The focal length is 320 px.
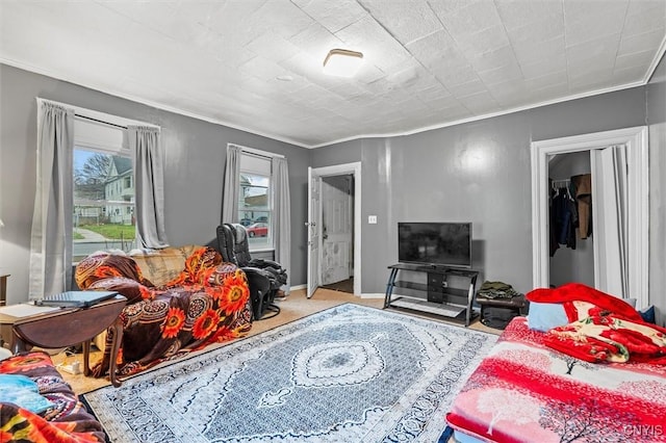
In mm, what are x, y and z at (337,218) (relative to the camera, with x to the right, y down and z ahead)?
(89, -49, 6031)

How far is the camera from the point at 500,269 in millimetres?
3938

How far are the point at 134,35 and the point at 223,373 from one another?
2.57 metres

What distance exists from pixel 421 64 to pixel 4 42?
3.31 meters

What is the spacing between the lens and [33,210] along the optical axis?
2861mm

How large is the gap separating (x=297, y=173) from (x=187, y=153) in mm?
1904

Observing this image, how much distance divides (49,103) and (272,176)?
269 centimetres

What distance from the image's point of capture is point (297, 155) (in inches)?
215

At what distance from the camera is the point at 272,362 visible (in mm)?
2557

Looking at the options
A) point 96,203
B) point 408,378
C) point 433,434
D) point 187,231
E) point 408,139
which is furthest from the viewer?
point 408,139

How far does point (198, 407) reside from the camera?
1.95 metres

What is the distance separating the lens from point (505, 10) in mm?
2059

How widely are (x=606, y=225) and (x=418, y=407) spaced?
2.94 m

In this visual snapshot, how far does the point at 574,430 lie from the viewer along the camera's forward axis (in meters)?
1.04

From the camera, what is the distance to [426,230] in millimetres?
4184

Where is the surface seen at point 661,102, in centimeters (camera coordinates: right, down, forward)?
(272, -99, 263)

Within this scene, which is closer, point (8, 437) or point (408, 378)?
point (8, 437)

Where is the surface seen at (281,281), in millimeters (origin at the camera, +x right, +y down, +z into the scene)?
(-648, 752, 4000)

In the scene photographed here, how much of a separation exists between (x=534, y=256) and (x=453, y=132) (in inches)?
73.8

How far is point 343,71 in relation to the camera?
2.64 metres

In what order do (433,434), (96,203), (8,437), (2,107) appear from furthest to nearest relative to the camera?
(96,203)
(2,107)
(433,434)
(8,437)

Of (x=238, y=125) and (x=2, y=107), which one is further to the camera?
(x=238, y=125)

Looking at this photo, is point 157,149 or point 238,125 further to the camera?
point 238,125
